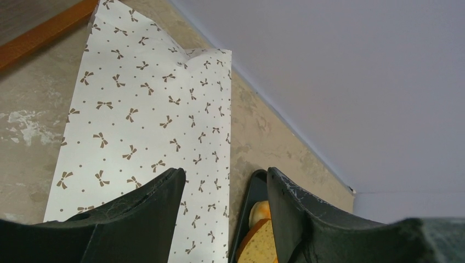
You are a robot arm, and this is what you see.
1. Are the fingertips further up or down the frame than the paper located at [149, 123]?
down
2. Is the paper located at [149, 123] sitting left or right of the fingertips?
left
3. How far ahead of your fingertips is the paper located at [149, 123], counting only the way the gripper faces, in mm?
126
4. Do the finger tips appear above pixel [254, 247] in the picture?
yes
